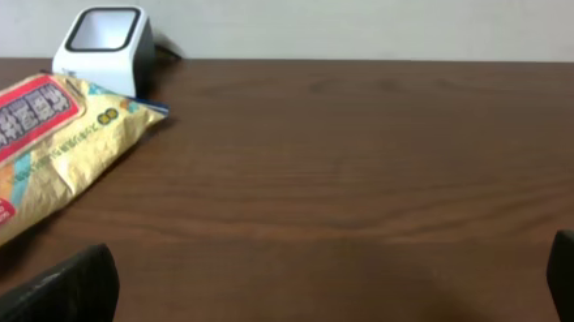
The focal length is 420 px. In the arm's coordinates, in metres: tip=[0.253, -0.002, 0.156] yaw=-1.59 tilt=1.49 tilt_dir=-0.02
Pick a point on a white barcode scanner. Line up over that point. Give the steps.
White barcode scanner: at (106, 54)
Where the gripper would land: below the image
Offset right in the image ≈ -0.235 m
Offset up in the image ≈ 0.362 m
Image right, in the arm's axes = (cos(yaw), sin(yaw)) = (cos(-1.59), sin(-1.59)) = (-0.019, -1.000)
Image up, in the arm's axes = (-sin(yaw), cos(yaw)) = (1.000, -0.019)
Move = offset right · image right + offset up · image up = -0.235 · (-0.019, -1.000) + 0.362 · (1.000, -0.019) = (0.366, 0.228) m
New position = tip + move = (0.253, -0.002) + (0.366, 0.228) = (0.619, 0.226) m
Distance to move = √(0.366² + 0.228²) = 0.431 m
Lined up before the move (within 0.02 m)? 0.431 ≥ 0.02, so no
